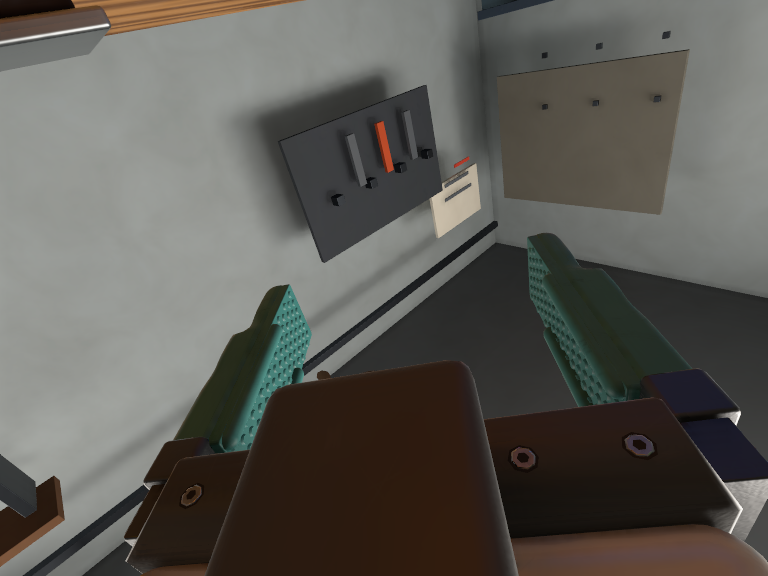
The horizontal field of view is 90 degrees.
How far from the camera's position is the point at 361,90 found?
255.0 centimetres

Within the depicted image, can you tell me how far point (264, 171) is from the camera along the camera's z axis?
2.252 meters

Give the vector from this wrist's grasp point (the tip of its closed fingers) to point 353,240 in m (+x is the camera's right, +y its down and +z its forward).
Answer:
(-0.197, -0.292, 2.177)

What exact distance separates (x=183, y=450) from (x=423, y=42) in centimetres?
328.5

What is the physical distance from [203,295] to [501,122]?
2.381 meters

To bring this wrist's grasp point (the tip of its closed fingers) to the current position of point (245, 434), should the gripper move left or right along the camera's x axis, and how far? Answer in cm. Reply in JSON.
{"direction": "left", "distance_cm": 4.9}

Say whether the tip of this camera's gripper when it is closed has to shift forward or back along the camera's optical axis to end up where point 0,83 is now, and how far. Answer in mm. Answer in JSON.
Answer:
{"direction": "forward", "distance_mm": 1312}

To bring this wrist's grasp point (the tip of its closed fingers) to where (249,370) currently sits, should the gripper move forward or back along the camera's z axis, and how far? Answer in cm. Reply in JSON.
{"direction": "back", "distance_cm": 4.2}

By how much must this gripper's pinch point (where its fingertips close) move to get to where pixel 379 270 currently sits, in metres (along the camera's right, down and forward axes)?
(-0.047, -0.143, 2.947)

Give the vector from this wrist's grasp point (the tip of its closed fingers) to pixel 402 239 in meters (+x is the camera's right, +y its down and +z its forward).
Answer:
(0.144, -0.406, 3.032)

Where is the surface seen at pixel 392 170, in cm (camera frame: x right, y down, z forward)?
(5.3, -73.9, 239.8)

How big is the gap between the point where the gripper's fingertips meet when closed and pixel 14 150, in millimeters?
2119

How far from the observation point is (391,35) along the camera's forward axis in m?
2.594

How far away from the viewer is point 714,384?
0.074 metres

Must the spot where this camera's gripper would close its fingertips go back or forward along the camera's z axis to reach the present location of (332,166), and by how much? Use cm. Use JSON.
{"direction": "forward", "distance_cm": 194.1}

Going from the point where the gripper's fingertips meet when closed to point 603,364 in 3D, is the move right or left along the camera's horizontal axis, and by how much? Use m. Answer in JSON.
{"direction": "right", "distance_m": 0.040}

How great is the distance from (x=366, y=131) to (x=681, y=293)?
2.642m

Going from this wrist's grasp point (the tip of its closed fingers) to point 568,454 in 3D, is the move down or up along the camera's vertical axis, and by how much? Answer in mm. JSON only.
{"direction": "down", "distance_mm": 26}

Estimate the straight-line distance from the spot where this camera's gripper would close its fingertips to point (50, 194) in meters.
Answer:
2.121

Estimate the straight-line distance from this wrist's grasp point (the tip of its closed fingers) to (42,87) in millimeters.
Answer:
2133
